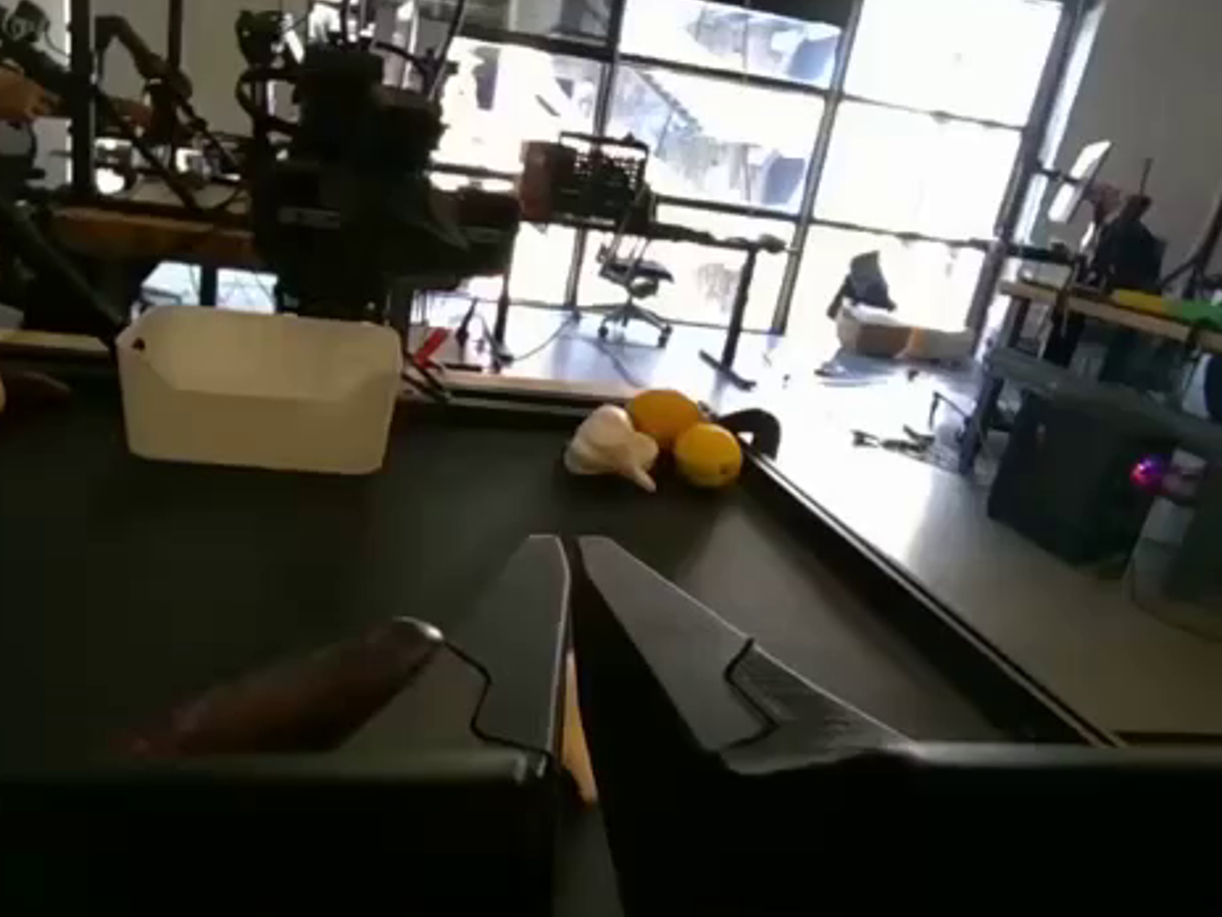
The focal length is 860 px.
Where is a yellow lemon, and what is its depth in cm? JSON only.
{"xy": [709, 451], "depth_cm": 68.5}
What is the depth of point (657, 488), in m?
0.68
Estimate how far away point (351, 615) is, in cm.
44.0
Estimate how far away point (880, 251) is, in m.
4.26
